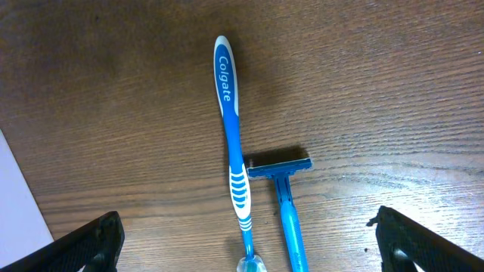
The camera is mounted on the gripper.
Prompt: how far till the fingertips are even with the blue toothbrush located at (225,81)
Use centimetres. Use a full sentence.
Response: Measured along the approach axis, the fingertips are short of the blue toothbrush located at (225,81) by 7.4 cm.

Prompt: wrist cam: the blue toothbrush located at (225,81) above or below the jaws' center line, how far
Use centimetres. Use a full sentence.
Response: According to the wrist camera, the blue toothbrush located at (225,81) sits relative to the claw's center line at 3.9 cm up.

Prompt: How far should the hand move laterally to line up with the blue toothbrush located at (225,81), in centimetres? Use a full sentence.
Response: The lateral offset of the blue toothbrush located at (225,81) from the gripper fingertips is 0.9 cm to the left.

